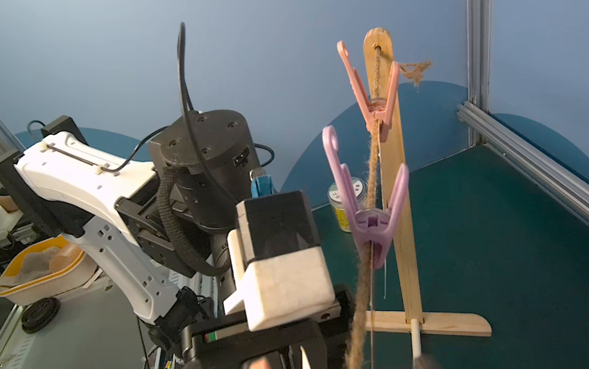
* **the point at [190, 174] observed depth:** 0.227 meters
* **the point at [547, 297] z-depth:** 0.558 meters
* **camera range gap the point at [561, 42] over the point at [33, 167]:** 0.175 meters
